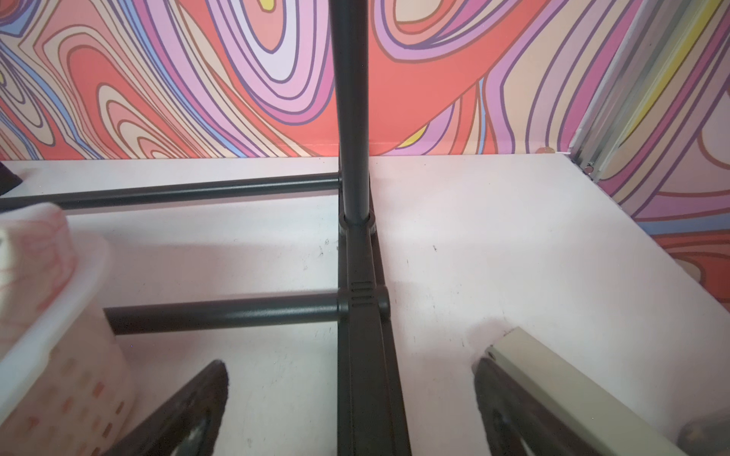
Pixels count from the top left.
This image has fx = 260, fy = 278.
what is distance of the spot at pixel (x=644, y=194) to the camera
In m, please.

0.302

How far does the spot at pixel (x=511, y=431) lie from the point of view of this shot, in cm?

7.8

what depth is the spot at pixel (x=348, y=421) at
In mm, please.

131

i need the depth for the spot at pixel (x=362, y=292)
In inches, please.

6.9

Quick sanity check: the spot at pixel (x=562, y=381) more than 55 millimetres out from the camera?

yes

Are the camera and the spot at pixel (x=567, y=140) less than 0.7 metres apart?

yes

